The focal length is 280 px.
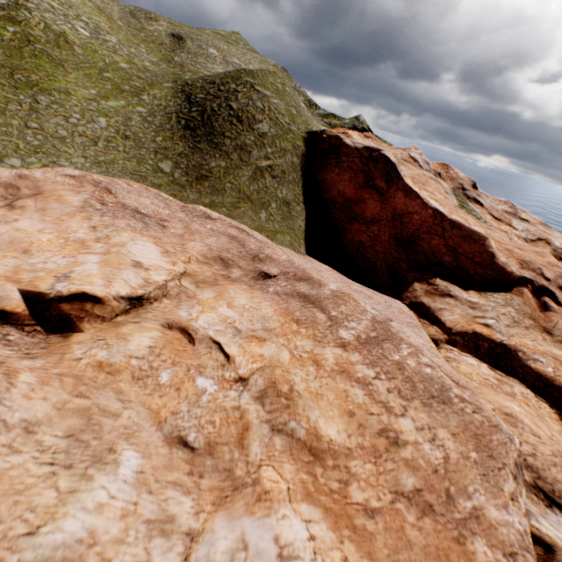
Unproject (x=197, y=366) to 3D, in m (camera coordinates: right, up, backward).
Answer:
(-3.69, -3.77, -12.37)

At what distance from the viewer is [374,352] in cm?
1390

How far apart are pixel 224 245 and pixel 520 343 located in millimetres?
21984

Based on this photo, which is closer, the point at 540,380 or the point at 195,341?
the point at 195,341

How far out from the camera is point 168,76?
37.8 metres

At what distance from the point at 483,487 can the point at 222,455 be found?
926 cm

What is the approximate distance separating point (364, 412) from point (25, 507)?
36.2 ft

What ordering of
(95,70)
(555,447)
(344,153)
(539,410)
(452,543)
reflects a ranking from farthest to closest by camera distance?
(95,70)
(344,153)
(539,410)
(555,447)
(452,543)

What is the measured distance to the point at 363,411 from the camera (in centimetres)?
1170

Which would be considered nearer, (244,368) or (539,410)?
(244,368)

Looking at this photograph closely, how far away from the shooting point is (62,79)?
27594 mm

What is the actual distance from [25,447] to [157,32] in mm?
69537

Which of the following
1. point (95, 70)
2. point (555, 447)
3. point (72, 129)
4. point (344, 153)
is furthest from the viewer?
point (95, 70)

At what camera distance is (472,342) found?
2078 cm

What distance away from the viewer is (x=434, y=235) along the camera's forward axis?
84.0 ft

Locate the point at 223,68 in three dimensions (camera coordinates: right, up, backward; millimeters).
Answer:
(-10279, 37899, -50219)

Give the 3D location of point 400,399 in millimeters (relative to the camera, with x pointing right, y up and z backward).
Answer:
(5192, -5154, -12172)

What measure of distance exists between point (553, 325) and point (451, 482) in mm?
21808

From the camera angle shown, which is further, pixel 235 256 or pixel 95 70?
pixel 95 70

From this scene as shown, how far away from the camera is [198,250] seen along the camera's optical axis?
17750 millimetres

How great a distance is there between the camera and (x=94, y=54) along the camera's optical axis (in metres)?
33.5

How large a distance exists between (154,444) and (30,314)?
788cm

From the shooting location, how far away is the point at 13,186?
17.8 meters
